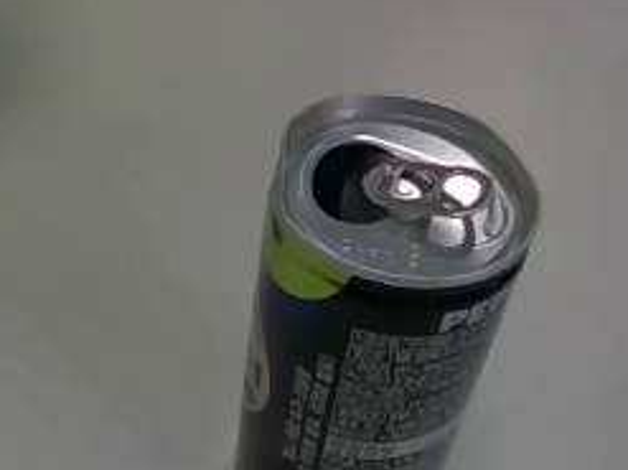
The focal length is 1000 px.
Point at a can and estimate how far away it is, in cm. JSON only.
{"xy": [390, 262], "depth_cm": 17.9}
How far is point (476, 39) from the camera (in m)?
0.410
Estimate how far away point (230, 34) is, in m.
0.395
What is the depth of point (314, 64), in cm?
38.8
